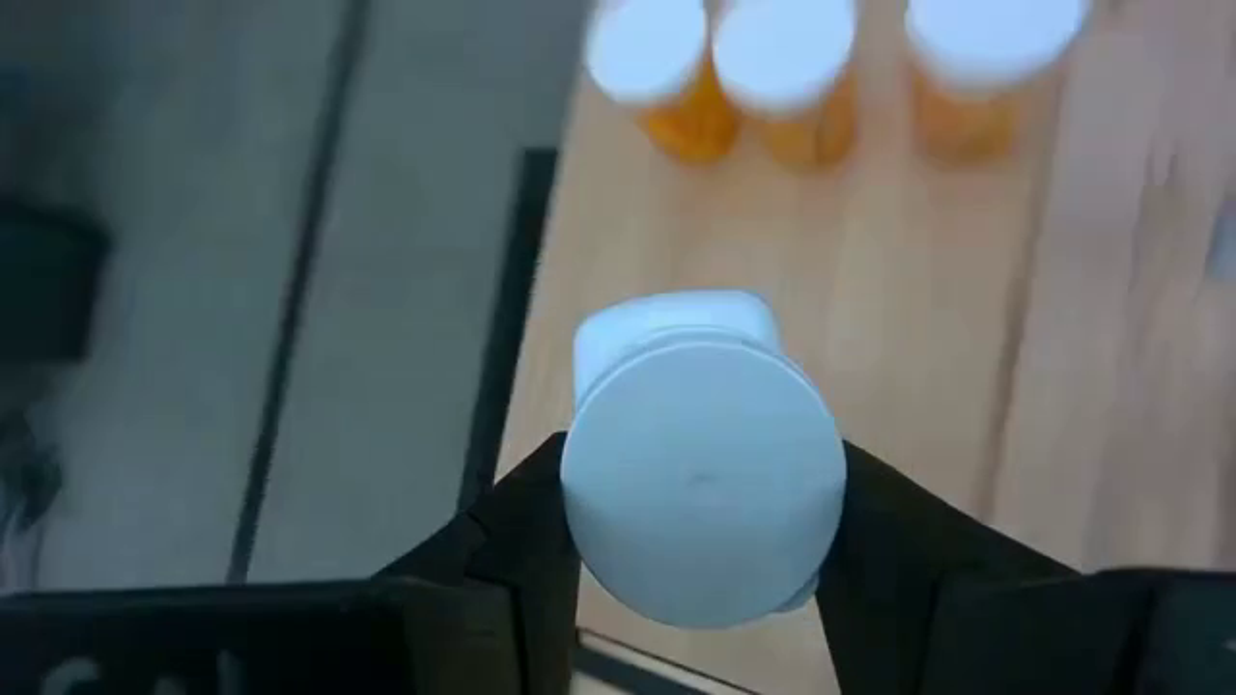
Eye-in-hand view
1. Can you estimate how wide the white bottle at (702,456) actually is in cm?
3.7 cm
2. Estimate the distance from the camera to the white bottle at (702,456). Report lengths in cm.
8.4 cm
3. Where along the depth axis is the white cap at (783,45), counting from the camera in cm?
20.6 cm
